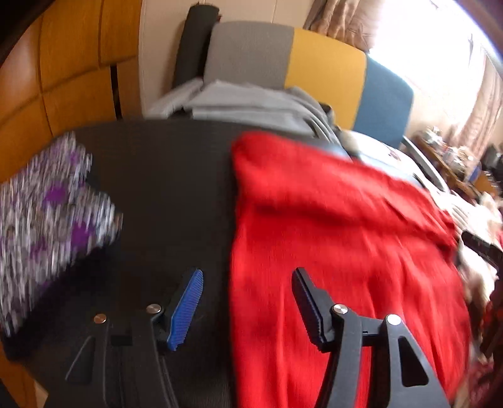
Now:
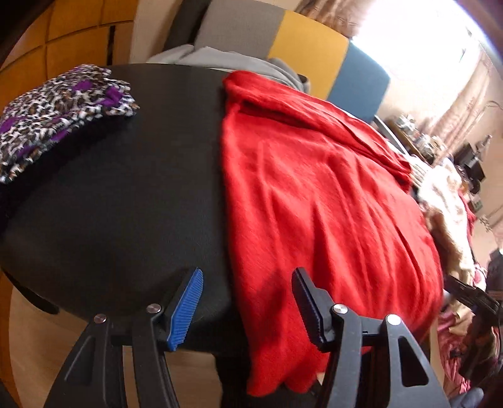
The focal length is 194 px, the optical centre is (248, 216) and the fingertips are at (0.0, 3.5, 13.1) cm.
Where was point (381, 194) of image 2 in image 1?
[423, 299]
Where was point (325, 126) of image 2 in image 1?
[367, 219]
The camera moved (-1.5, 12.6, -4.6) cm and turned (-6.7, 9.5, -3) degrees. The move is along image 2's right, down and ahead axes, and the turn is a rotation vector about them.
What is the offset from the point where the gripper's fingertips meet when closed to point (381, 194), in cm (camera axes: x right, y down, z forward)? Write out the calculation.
In image 1: (423, 299)
Lens distortion: too large to triangulate
Depth ≈ 23.5 cm
Right of the camera ≈ 19.7 cm
Down from the camera ≈ -3.3 cm
Offset = (right, down, depth) - fingertips = (19.7, -3.3, 23.5) - (0.0, 3.5, 13.1) = (19.7, -6.8, 10.4) cm
Between the fingers? no
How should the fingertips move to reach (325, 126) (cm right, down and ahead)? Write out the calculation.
In image 1: (367, 219)
Lens distortion: too large to triangulate
Depth ≈ 26.7 cm
Right of the camera ≈ 12.3 cm
Down from the camera ≈ -14.3 cm
Offset = (right, down, depth) - fingertips = (12.3, -14.3, 26.7) - (0.0, 3.5, 13.1) = (12.3, -17.8, 13.6) cm
Between the fingers? no
